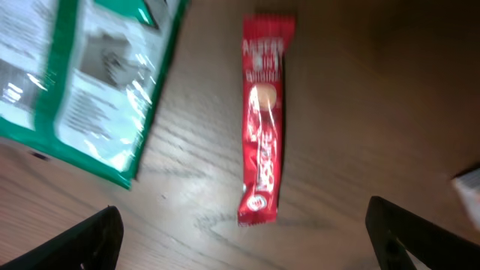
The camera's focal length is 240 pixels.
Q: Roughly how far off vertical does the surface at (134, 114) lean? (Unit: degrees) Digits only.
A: 83
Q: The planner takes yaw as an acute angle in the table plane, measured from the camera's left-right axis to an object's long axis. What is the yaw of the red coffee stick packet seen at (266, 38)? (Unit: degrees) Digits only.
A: 88
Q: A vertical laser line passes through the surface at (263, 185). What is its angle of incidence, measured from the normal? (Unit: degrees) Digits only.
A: 8
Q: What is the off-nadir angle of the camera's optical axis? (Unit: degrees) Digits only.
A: 18
